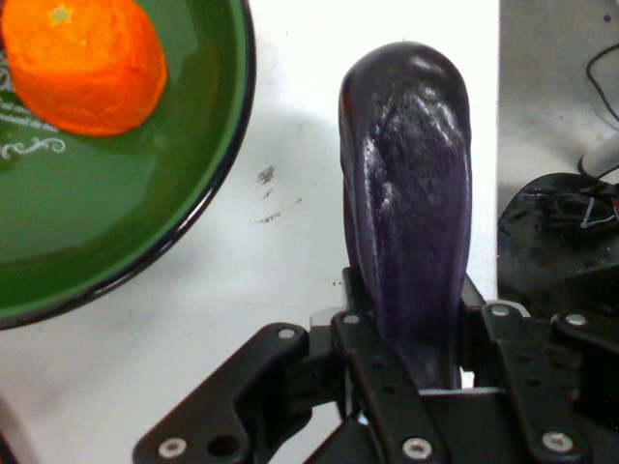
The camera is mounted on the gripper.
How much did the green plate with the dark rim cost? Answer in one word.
Unknown
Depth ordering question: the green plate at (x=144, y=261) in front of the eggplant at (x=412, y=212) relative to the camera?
No
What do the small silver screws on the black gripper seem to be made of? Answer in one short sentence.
They seem to be made of metal.
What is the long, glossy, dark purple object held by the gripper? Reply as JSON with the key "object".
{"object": "eggplant"}
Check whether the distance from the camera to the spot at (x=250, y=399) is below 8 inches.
Yes
